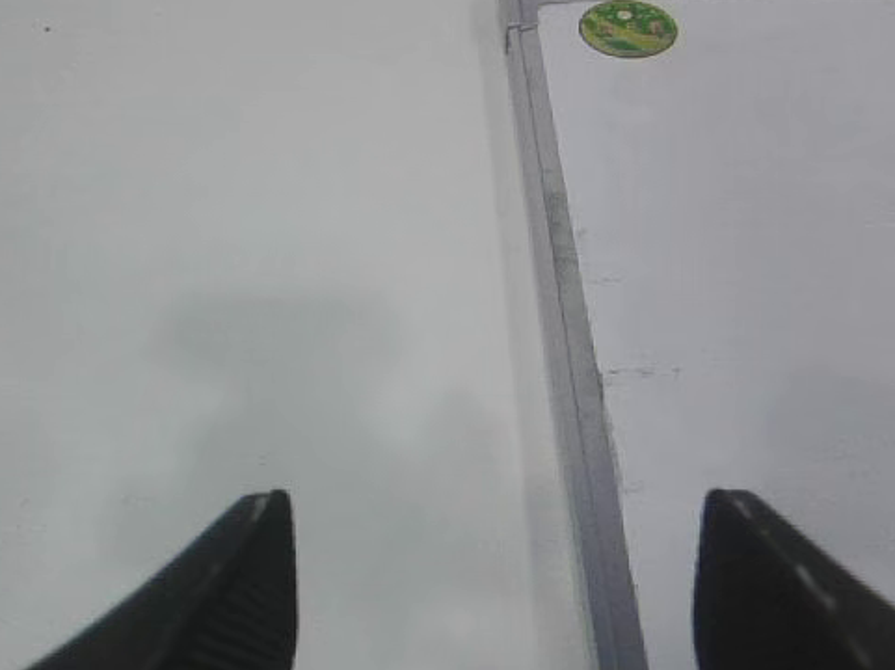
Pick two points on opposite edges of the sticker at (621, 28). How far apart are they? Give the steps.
True span ≈ 5.2 cm
Endpoints: (581, 28), (676, 28)
Span in pixels = 676 - 581 = 95 px
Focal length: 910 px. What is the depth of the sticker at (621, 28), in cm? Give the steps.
Distance = focal length · true span / span in pixels = 910 · 5.2 / 95 = 49.8 cm
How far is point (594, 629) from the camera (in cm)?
30.2
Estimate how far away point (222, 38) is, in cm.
51.1
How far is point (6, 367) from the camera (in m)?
0.370
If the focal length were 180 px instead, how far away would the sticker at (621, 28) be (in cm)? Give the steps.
Distance = focal length · true span / span in pixels = 180 · 5.2 / 95 = 9.9 cm
